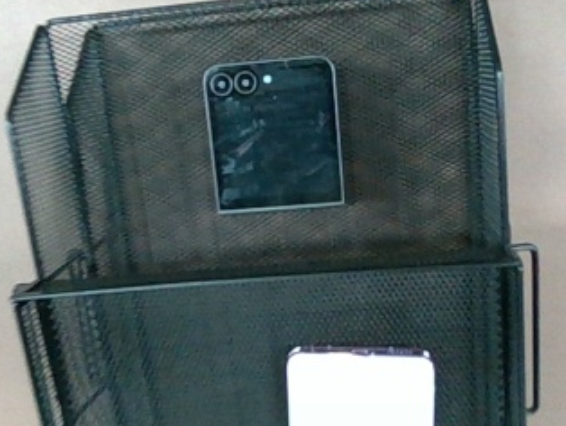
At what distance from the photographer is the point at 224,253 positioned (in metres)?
0.49

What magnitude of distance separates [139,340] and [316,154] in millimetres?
204

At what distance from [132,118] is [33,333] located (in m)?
0.17

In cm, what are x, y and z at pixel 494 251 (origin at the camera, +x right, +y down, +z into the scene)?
(10.3, 1.9, 33.6)

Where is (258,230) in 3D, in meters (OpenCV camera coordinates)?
(-0.017, 0.012, 0.483)

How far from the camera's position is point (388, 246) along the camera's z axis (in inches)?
18.74

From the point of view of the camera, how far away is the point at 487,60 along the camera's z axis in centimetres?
34.9

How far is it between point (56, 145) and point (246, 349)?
0.641ft

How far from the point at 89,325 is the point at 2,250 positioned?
0.13 metres

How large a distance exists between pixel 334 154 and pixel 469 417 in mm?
233

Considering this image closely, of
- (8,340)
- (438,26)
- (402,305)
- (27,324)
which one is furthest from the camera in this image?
(8,340)

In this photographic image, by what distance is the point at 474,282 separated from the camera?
1.550 feet

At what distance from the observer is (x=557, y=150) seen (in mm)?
450

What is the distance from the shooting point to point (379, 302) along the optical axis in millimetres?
482

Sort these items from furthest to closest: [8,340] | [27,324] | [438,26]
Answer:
[8,340]
[438,26]
[27,324]

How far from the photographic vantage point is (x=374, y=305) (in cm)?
48.3

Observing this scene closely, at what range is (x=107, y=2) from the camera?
0.46m

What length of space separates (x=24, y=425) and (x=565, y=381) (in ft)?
1.33

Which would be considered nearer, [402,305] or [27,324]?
[27,324]

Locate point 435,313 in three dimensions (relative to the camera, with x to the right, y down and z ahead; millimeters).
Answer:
(105, 69, 479)

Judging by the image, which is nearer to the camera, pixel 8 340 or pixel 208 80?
pixel 208 80

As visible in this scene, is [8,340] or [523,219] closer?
[523,219]

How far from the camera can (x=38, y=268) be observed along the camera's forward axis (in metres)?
0.37
